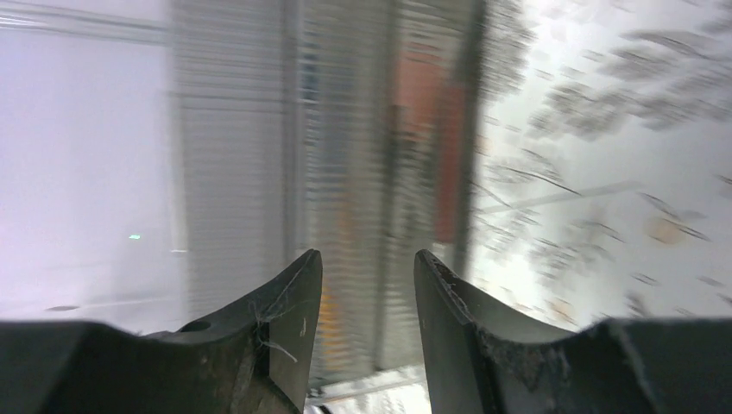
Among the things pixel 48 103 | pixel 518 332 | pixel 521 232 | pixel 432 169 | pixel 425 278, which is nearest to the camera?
pixel 518 332

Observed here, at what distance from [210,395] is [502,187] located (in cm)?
18.1

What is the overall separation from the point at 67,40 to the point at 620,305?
2.551 feet

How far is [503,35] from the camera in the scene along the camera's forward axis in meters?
0.199

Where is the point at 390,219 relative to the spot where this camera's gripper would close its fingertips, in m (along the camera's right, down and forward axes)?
(0.014, -0.013, 0.078)

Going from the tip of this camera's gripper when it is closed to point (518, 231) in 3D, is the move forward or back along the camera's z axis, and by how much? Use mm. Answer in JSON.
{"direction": "forward", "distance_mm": 44}

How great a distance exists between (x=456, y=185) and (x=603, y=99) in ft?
0.323

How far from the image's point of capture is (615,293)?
0.144 meters

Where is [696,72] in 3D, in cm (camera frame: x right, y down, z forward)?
(10.4, -4.4, 11.8)

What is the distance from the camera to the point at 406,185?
0.228 meters

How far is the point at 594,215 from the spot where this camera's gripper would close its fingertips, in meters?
0.095

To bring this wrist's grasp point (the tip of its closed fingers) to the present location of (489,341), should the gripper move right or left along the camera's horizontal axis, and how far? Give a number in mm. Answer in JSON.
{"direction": "right", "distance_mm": 19}

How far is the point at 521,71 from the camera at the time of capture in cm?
18.7

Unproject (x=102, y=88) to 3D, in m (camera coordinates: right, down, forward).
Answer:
(-0.428, -0.197, 0.591)

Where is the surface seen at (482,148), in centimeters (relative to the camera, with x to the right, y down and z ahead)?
(6.6, -3.7, 21.8)

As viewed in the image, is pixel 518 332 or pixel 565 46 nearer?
pixel 518 332

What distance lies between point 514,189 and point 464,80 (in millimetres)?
75

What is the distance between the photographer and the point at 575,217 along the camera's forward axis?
161 millimetres

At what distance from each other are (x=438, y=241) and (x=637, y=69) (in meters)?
0.138

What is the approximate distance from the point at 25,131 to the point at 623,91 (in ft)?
2.449

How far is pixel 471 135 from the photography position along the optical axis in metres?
0.227

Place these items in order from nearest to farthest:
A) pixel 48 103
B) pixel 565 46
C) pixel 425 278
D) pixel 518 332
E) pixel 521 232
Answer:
pixel 518 332 < pixel 425 278 < pixel 565 46 < pixel 521 232 < pixel 48 103

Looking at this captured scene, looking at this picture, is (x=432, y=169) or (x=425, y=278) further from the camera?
(x=432, y=169)

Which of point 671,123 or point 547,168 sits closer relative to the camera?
point 671,123

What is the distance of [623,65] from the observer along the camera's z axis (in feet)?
0.457

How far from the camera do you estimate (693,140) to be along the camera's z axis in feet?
0.389

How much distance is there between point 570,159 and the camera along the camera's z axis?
0.162 meters
